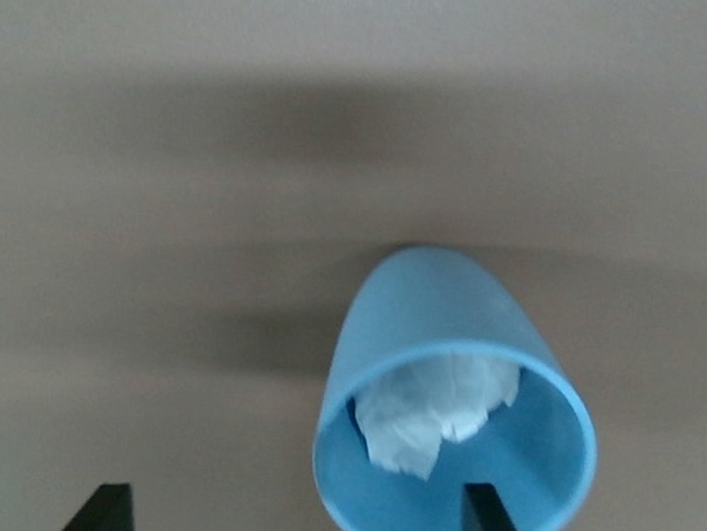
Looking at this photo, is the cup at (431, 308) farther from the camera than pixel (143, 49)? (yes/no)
no
